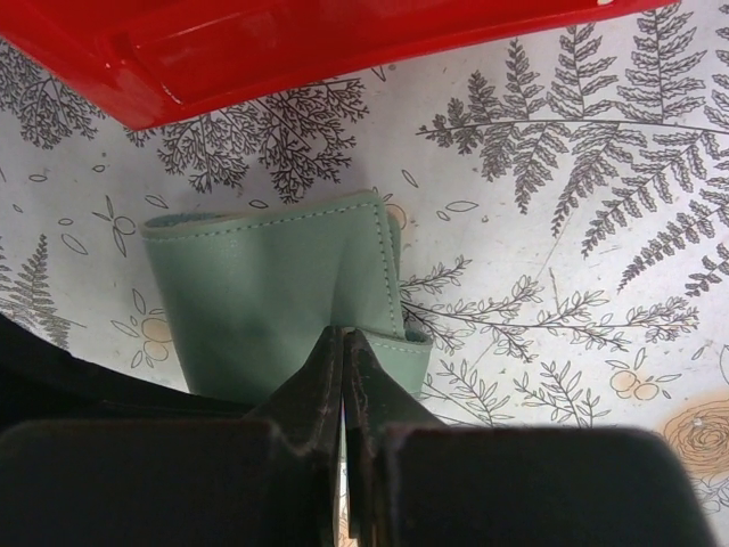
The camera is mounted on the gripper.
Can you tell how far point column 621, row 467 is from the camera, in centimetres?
3.2
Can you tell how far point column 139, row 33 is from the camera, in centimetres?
8.9
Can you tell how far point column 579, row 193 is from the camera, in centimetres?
14.7
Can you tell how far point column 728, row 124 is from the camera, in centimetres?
13.7
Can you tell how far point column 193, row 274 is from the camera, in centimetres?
14.7
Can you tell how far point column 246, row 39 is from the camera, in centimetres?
9.4
